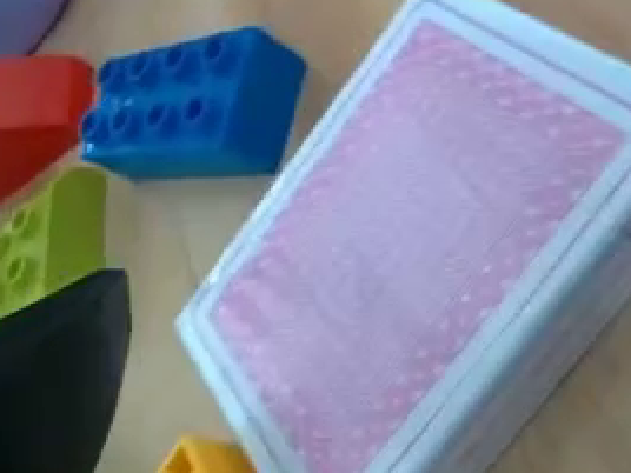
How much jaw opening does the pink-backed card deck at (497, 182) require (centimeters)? Probably around 9.0 centimetres.
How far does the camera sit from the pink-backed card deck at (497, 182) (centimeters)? About 12.0 centimetres.
